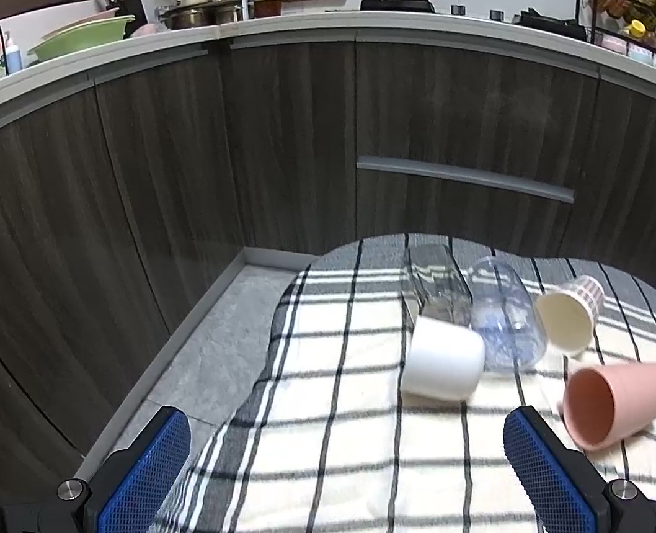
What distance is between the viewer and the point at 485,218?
37.19 inches

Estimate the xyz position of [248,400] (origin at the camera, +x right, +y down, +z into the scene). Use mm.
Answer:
(-73, 119, 324)

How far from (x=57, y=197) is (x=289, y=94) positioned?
2.036 feet

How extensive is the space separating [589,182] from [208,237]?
3.408 feet

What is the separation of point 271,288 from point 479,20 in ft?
3.201

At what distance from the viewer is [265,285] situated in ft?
4.069

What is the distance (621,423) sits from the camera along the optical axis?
0.709ft

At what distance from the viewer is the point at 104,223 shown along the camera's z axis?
66.0cm

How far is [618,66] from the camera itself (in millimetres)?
583

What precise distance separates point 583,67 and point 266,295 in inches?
43.34

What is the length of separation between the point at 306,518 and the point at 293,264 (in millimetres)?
1044

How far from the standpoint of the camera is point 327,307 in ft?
1.389

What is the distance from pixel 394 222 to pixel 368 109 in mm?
322

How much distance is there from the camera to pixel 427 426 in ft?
0.961

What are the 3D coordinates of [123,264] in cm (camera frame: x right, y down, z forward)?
(-43.7, -1.2, 73.3)

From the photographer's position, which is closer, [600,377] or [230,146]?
[600,377]

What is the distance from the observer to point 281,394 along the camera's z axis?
32.8 centimetres

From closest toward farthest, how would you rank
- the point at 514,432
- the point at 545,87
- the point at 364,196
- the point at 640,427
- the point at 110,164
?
1. the point at 514,432
2. the point at 640,427
3. the point at 110,164
4. the point at 545,87
5. the point at 364,196

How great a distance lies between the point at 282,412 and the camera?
0.312 m

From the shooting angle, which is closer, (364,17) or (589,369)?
(589,369)

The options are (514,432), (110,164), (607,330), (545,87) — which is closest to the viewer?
(514,432)

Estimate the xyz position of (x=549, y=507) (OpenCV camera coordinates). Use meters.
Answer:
(0.053, 0.057, 0.067)

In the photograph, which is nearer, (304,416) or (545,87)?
(304,416)
